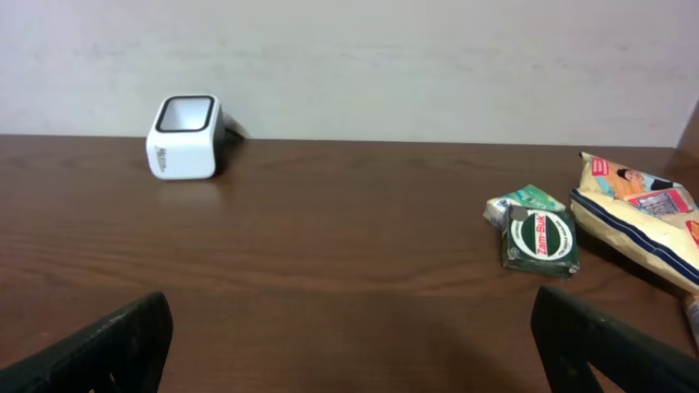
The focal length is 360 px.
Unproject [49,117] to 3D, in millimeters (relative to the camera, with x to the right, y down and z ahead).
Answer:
(-506, -133, 598)

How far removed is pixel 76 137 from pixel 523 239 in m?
0.72

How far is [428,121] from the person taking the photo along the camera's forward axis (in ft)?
1.94

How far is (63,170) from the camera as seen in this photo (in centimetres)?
51.5

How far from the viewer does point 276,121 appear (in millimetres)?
593

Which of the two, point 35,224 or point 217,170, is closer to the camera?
point 35,224

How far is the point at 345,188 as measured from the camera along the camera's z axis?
1.576 ft

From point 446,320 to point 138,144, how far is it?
0.56m

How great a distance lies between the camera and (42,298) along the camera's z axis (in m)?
0.31

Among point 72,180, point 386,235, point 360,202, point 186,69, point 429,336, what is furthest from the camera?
point 186,69

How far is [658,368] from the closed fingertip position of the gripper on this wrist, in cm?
6.4

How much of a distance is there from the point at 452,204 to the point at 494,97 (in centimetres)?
23.0

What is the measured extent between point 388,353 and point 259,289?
130 millimetres

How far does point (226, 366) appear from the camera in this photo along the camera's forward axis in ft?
0.86

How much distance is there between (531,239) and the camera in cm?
34.5

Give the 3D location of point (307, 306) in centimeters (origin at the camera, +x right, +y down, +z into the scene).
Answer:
(-3.4, 9.8, 31.1)

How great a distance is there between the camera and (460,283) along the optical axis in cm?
33.5

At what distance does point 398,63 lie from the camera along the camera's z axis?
0.54 m

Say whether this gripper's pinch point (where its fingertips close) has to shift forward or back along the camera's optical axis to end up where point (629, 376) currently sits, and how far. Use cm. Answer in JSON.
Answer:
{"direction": "back", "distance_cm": 3.1}

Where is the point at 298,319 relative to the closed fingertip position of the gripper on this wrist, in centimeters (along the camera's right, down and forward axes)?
(-4.0, 7.0, 20.3)

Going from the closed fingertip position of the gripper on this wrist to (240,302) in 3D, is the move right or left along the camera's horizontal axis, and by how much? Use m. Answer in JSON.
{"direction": "left", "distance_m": 0.093}

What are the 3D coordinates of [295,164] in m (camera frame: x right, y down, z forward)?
(-0.077, -0.047, 0.539)

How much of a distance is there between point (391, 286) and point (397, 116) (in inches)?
13.22

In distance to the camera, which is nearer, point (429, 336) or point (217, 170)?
point (429, 336)

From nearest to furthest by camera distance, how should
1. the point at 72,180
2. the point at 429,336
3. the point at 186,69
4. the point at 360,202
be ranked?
the point at 429,336, the point at 360,202, the point at 72,180, the point at 186,69

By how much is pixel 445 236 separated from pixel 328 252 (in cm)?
13.2

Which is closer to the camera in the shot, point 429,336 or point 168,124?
point 429,336
